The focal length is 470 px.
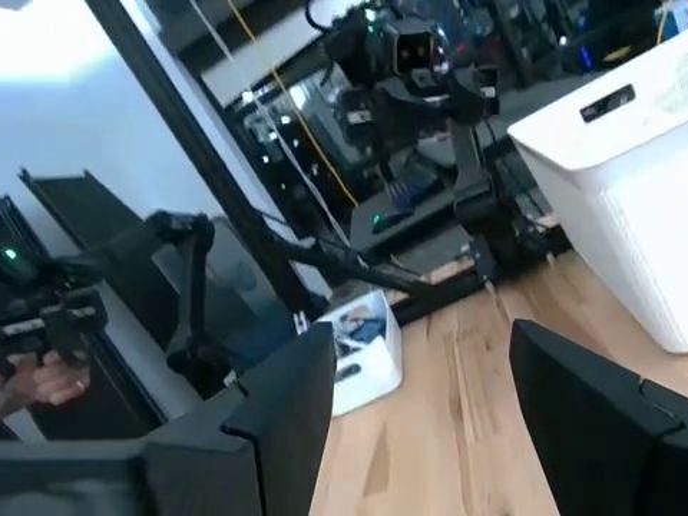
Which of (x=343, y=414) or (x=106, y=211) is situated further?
(x=106, y=211)

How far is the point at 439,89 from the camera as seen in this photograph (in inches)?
19.39

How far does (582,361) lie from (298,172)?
388.5cm

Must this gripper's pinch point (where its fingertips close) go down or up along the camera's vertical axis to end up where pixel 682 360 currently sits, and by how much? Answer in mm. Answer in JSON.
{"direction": "down", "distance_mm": 78}

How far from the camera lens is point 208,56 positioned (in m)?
3.659

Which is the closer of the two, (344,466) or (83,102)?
(344,466)

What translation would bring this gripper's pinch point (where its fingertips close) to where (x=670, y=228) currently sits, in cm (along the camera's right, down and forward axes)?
(24.9, -4.3, 25.1)

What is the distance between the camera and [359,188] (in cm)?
382.8

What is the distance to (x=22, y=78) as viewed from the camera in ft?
10.585

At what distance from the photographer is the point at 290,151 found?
382.4cm

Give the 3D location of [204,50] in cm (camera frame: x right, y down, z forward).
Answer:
(-106.1, -158.8, 364.6)

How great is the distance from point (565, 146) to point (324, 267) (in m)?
0.429

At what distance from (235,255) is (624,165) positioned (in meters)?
2.513

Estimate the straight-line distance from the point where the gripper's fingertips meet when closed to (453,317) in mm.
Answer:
655

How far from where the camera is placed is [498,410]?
49.5 cm

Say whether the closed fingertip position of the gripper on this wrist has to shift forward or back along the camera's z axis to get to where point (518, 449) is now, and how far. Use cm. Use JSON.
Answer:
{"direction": "forward", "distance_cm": 32.3}

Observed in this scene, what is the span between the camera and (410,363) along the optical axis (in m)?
0.692

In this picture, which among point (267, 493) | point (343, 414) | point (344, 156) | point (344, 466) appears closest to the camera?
point (267, 493)

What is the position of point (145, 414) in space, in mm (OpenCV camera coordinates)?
(-1102, 878, 2693)

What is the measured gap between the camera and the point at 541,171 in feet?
1.772

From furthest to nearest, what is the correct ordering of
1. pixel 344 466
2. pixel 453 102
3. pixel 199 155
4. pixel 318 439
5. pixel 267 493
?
pixel 199 155 → pixel 344 466 → pixel 453 102 → pixel 318 439 → pixel 267 493

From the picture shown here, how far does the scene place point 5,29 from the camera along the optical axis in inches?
128.61

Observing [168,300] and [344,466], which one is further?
[168,300]

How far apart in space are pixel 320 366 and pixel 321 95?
3804mm

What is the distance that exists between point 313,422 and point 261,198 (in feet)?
12.998

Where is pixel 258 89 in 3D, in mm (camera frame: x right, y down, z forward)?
(-659, -1323, 3709)

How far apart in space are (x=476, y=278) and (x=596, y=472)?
0.724m
